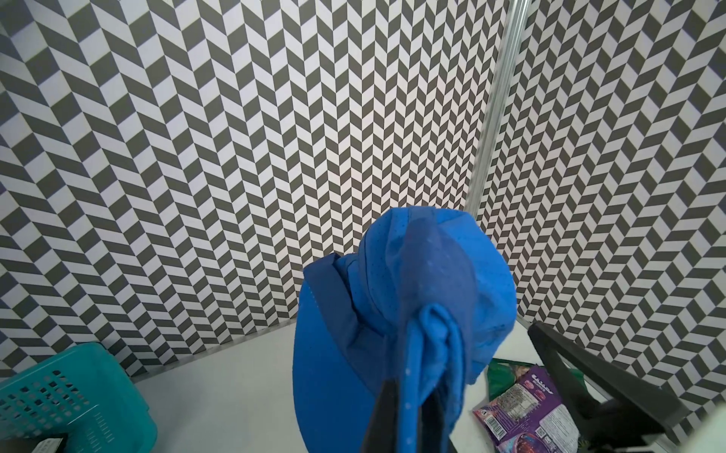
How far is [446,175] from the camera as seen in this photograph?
688 mm

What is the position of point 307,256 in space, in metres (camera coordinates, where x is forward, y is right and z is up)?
(0.595, -0.164, -0.044)

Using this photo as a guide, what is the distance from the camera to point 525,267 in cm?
67.9

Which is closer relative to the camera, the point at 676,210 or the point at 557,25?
the point at 676,210

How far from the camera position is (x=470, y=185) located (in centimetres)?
74.4

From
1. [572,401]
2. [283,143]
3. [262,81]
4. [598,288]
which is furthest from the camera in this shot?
[598,288]

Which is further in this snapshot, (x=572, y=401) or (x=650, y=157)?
(x=650, y=157)

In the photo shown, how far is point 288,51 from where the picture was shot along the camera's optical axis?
0.38 metres

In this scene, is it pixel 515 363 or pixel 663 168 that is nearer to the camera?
pixel 663 168

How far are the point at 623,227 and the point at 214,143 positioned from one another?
0.73 m

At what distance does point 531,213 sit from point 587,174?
0.14 metres

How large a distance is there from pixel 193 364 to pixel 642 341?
901mm

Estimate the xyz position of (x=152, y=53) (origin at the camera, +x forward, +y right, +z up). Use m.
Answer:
(0.317, -0.282, 0.216)

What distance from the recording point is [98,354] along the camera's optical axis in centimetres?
41.9

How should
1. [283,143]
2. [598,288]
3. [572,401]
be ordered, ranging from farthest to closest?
1. [598,288]
2. [283,143]
3. [572,401]

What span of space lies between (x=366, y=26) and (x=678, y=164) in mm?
541

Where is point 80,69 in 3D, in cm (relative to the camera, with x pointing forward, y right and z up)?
(29.7, -34.8, 18.4)

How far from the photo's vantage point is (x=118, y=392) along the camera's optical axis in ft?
1.29

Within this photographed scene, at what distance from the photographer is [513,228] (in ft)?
2.25

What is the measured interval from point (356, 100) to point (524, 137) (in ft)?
1.34

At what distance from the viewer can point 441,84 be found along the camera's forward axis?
54.0 cm

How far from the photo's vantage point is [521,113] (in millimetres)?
593

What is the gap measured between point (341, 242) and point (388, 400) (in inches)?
22.14
